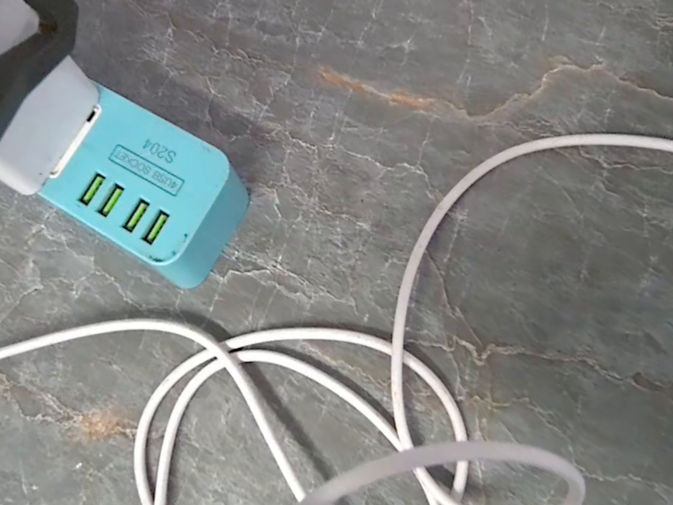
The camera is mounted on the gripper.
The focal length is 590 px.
In the real world, how wide is the blue power strip located at <149, 185>?
Edge to edge, the blue power strip located at <149, 185> spans 4.7 cm.
Could you tell me how long the blue power strip located at <149, 185> is in the real world?
The object referred to as the blue power strip located at <149, 185> is roughly 6.7 cm long.
In this picture, how far from the camera is the blue power strip located at <149, 185>?
The blue power strip located at <149, 185> has a depth from the camera of 22.2 cm.
